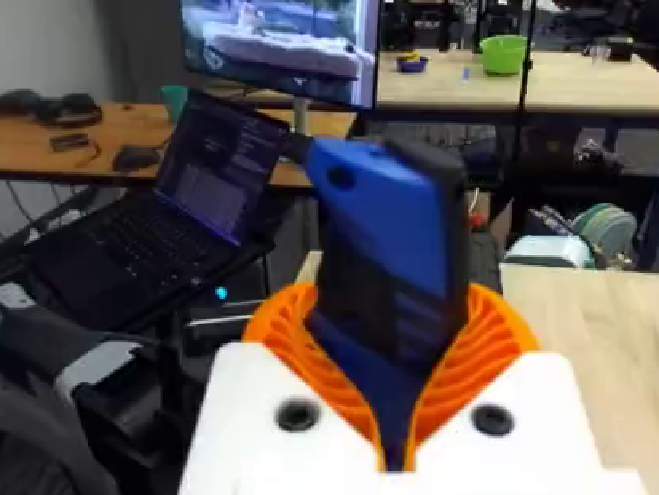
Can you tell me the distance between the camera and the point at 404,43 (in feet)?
10.169

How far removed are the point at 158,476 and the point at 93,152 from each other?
1.477 meters

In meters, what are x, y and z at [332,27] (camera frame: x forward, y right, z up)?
(1.409, 0.010, 0.527)

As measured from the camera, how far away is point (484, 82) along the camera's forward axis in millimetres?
2305

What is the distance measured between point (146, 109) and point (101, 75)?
1.504m

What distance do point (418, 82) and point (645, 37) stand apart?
4.119 m

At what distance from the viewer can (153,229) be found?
1.014m

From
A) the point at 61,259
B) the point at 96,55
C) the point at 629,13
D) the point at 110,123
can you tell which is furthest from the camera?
the point at 629,13

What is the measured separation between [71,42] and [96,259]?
98.58 inches

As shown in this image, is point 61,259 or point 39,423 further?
point 61,259

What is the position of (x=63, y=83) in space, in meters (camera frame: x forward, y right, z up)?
(2.996, -1.305, 0.807)

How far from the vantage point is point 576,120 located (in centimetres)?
203.7

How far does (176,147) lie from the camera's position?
3.551ft

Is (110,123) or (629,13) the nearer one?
(110,123)

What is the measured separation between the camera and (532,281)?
83.8 cm

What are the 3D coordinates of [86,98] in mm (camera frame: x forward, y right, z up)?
(1986, -790, 489)

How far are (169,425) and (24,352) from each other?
157mm

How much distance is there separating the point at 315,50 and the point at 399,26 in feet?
5.630

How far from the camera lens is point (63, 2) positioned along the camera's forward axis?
2.981 metres

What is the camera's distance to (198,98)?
1065 millimetres

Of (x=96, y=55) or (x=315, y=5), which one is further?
(x=96, y=55)

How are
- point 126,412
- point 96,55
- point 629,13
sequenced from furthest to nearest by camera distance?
point 629,13, point 96,55, point 126,412

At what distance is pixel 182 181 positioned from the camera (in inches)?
41.42
